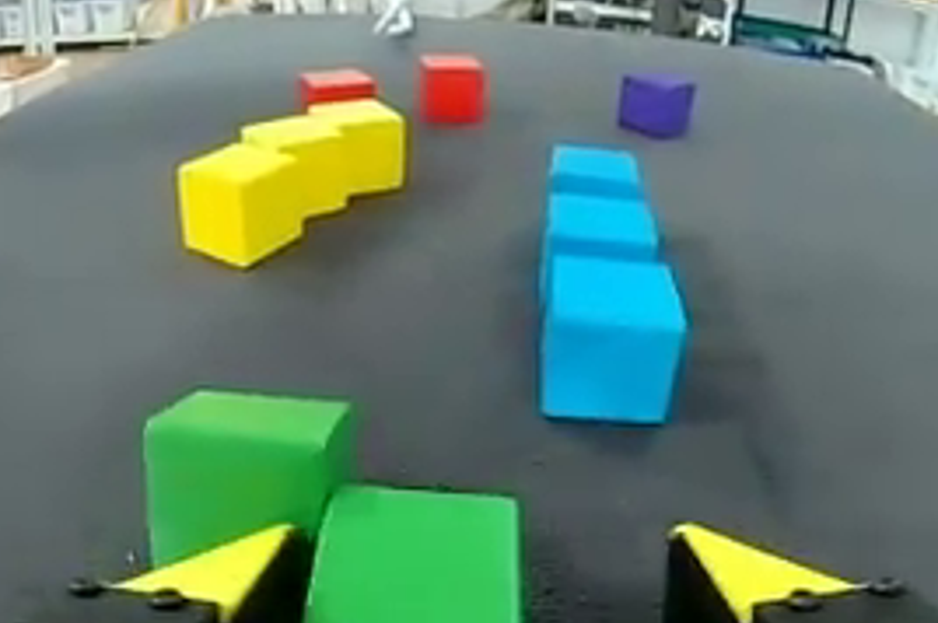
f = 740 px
* **3D dist the purple cube at (656, 103) to the red cube at (446, 71):** 113 millimetres
* **the blue cube at (610, 358) breadth:** 32 millimetres
